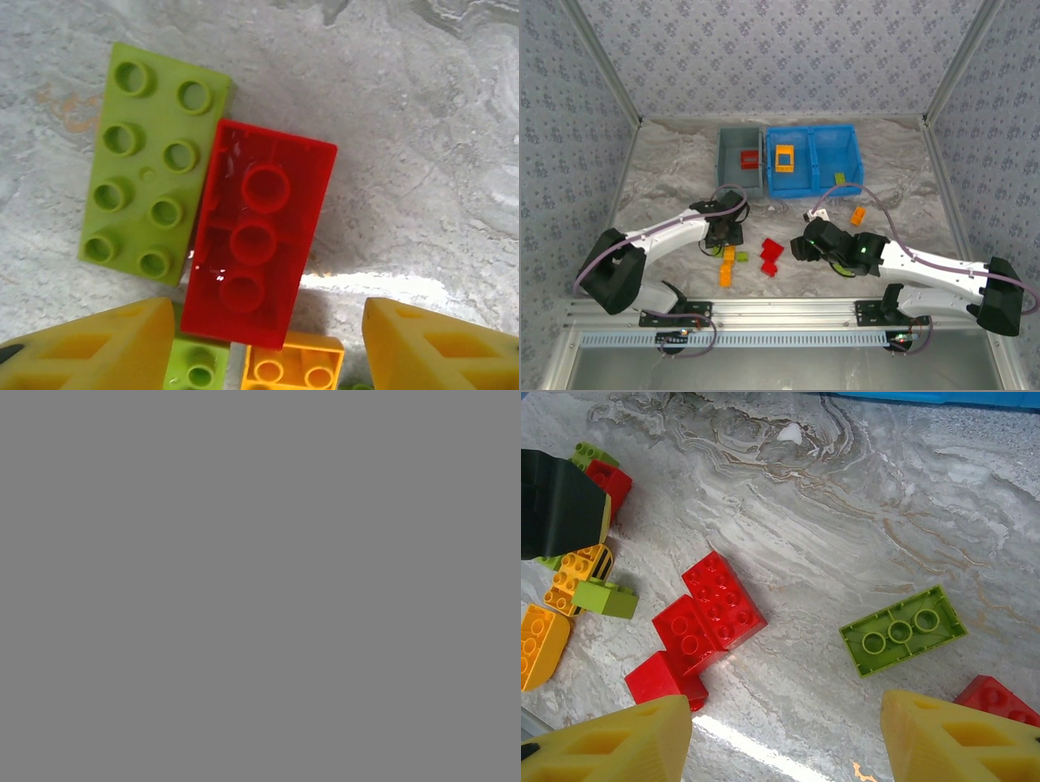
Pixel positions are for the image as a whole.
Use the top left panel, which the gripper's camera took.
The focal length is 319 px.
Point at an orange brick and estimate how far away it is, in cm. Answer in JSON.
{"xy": [293, 371], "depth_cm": 10.6}
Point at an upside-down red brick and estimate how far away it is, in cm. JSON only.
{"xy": [259, 231], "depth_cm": 9.4}
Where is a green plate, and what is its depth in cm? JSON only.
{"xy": [149, 162], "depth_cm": 8.6}
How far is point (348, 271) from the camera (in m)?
0.12
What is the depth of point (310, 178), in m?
0.09
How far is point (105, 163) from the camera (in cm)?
8.6
